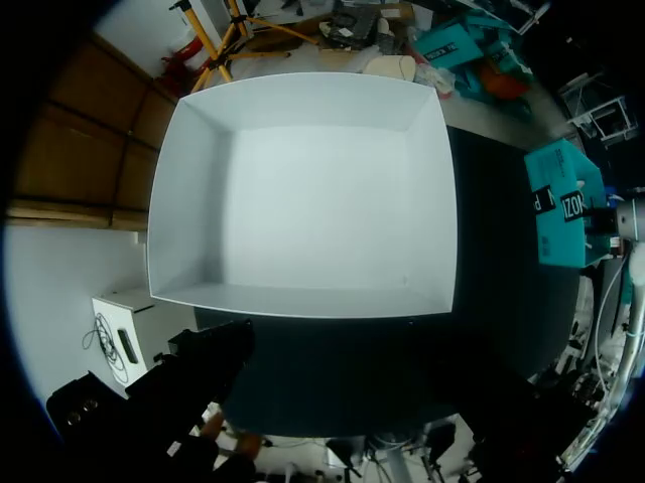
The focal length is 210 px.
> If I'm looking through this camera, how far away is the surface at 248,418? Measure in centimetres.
Close to 34.7 centimetres.
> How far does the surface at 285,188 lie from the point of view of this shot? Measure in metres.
Looks like 0.342 metres.
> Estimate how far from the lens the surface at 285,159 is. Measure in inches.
Close to 13.5 inches.
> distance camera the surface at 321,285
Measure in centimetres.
It's 34.4 centimetres away.
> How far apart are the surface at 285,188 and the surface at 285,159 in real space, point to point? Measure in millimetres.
54 millimetres
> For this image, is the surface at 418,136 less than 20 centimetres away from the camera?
No
